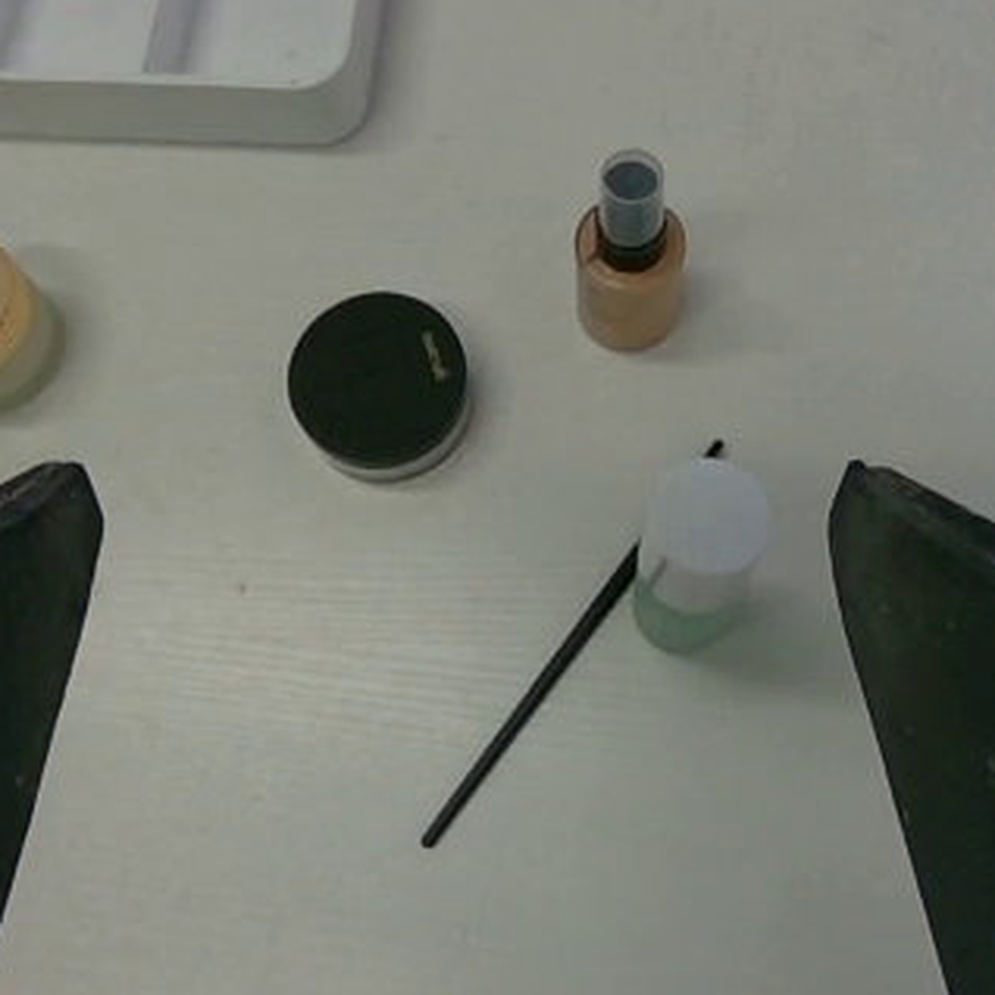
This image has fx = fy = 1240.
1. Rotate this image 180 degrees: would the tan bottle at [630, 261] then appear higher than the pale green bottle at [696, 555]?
no
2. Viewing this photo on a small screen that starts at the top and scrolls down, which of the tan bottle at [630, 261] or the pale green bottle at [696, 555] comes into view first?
the tan bottle
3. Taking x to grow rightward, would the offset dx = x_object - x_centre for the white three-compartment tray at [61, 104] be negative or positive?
negative
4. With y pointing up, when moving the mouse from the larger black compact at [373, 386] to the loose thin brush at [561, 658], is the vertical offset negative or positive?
negative
